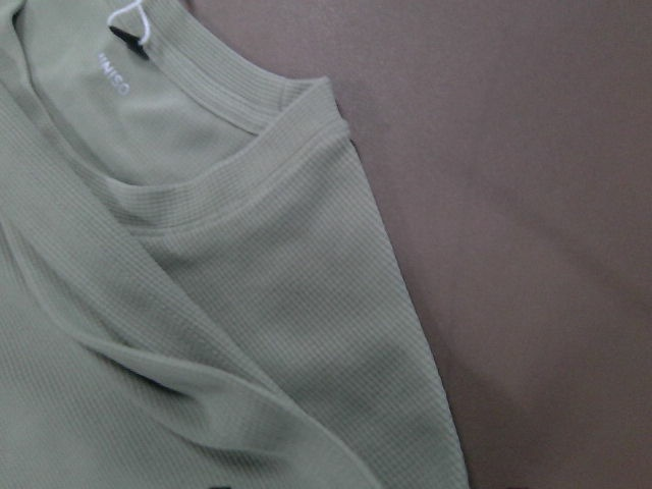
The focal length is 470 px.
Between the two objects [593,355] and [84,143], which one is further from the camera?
[84,143]

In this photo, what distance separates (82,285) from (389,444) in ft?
0.460

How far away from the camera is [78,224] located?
0.668 ft

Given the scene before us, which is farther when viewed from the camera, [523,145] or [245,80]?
[245,80]

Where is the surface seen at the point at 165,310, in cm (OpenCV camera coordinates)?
(-6.4, 2.7, 18.7)

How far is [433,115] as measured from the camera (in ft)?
0.578

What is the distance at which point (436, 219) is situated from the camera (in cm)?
17.0

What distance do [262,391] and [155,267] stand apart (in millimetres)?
68

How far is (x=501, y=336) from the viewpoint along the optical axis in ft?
0.524

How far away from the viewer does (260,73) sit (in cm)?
19.5

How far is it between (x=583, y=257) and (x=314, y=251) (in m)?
0.093

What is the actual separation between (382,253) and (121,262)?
10.9cm

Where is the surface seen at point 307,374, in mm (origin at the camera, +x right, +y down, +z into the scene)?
(-7, 47, 170)

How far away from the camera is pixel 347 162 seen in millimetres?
177

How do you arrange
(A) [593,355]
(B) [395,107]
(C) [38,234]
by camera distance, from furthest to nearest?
(C) [38,234]
(B) [395,107]
(A) [593,355]

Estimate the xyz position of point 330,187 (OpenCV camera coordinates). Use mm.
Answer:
(1, -21, 178)

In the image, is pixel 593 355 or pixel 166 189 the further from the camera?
pixel 166 189

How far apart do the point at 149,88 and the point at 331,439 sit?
163 mm

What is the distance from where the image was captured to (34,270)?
0.206m

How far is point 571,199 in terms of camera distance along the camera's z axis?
16.1 centimetres

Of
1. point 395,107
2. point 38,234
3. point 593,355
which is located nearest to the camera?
point 593,355

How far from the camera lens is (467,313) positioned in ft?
0.536

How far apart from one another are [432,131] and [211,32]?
0.106m
